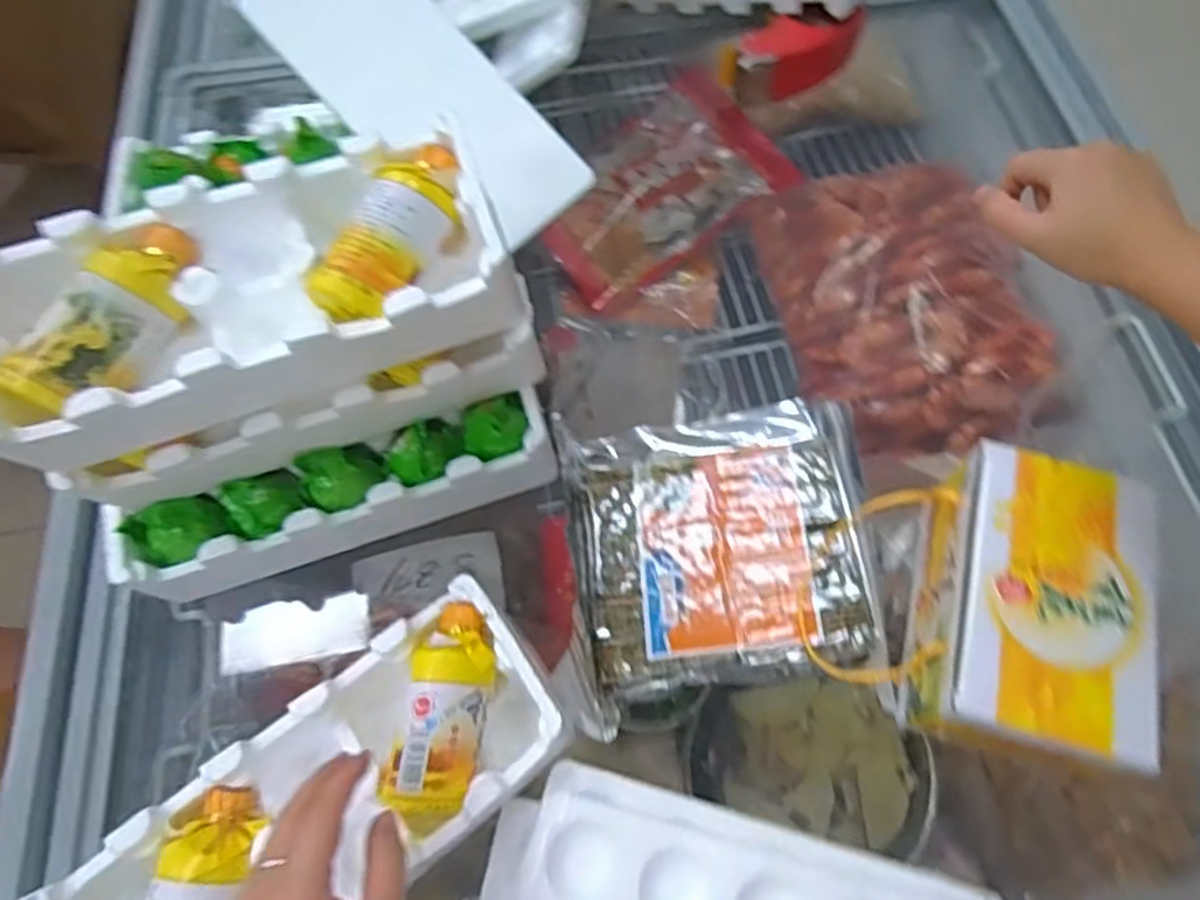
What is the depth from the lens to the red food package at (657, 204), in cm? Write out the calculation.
Opposite edges: (557, 262), (752, 122)
True span across the view ≈ 30.8 cm
Span in pixels = √((752 - 557)² + (262 - 122)²) = 240 px
Focal length ≈ 770 px
Depth = focal length × true span / span in pixels = 770 × 30.8 / 240 = 98.8 cm
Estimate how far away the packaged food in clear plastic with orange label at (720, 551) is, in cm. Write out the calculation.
Opposite edges: (575, 574), (862, 528)
True span across the view ≈ 21.4 cm
Span in pixels = √((862 - 575)² + (574 - 528)²) = 291 px
Depth = focal length × true span / span in pixels = 770 × 21.4 / 291 = 56.6 cm
